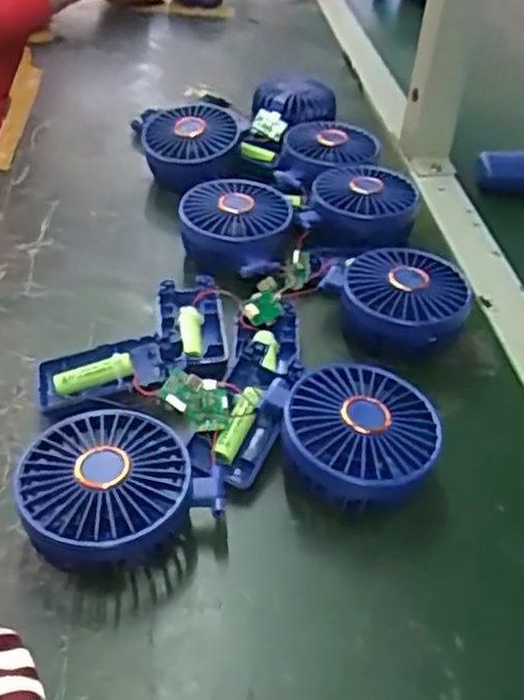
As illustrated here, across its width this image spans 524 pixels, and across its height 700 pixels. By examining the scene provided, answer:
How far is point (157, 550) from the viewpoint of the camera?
0.37m

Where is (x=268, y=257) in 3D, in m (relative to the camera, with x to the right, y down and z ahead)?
(0.004, -0.069, 0.540)

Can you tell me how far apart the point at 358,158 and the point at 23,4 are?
464 mm

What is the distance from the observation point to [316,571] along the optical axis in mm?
373

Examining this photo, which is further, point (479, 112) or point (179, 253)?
point (479, 112)

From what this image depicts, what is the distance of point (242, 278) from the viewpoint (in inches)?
21.28

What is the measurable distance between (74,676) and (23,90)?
68.1 cm

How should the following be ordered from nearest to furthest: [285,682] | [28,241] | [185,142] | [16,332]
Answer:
[285,682] < [16,332] < [28,241] < [185,142]

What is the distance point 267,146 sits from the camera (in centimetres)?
68.9

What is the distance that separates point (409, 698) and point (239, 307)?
0.27 metres

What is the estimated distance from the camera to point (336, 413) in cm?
39.8

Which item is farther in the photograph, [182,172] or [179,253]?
[182,172]

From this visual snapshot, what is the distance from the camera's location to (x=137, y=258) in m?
0.57

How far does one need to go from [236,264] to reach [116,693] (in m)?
0.31

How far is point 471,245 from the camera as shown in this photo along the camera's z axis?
614 mm

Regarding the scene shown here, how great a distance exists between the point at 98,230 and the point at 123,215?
0.03 m

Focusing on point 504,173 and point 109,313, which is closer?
point 109,313

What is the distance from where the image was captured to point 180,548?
0.38m

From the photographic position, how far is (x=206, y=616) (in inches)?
13.89

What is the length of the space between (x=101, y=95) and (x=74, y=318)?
1.255 feet

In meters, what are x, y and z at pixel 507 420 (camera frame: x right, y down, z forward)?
(0.159, 0.046, 0.459)

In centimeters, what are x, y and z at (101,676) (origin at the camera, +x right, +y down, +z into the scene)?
(-7.6, 15.4, 32.7)

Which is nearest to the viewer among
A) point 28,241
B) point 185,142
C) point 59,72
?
point 28,241
